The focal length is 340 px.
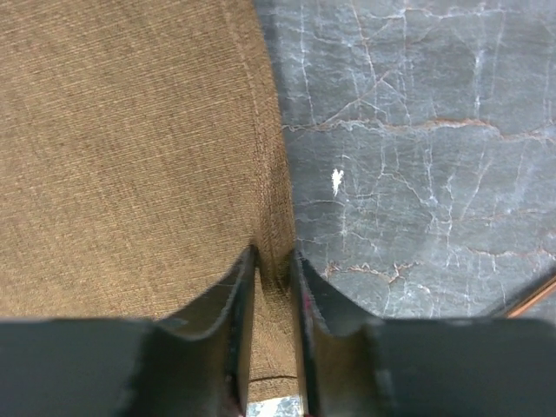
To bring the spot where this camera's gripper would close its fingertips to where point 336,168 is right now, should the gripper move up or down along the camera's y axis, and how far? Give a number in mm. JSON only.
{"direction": "up", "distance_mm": 38}

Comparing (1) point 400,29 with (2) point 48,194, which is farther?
(2) point 48,194

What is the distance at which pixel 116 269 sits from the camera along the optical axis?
0.499 ft

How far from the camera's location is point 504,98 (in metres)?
0.128

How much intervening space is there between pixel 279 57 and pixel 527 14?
0.289 feet

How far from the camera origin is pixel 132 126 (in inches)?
5.18

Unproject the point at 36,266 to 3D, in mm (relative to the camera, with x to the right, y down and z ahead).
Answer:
(-107, 26, 151)

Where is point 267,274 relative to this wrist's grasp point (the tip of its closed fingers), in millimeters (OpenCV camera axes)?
(-2, 8, 0)

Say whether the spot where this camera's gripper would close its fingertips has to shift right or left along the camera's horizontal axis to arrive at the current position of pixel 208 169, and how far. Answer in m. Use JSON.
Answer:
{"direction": "left", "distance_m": 0.025}

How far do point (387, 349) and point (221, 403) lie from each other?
0.054 metres

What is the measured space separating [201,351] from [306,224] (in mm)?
95

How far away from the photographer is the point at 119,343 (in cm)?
3.6

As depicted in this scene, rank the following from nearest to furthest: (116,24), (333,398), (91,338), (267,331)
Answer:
(91,338) < (333,398) < (116,24) < (267,331)

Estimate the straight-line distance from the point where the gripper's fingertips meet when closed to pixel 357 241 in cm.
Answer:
3.8

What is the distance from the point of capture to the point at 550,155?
0.135 metres

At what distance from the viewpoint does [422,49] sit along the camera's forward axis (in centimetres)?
12.3

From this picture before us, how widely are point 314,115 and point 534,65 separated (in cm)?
8.2

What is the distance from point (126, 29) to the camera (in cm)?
12.1

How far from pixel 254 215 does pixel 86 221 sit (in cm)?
7.2

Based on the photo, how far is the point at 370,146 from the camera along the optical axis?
0.444 ft

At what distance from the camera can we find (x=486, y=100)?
0.128 meters

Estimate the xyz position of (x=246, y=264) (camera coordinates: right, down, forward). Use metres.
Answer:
(-0.011, 0.020, 0.126)

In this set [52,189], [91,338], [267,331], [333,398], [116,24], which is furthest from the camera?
[267,331]

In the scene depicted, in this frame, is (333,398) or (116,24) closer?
(333,398)

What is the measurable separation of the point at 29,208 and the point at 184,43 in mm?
95

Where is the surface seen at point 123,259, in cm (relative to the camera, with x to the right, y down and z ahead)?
(-6.8, 2.2, 15.0)

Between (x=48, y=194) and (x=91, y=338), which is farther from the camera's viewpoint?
(x=48, y=194)
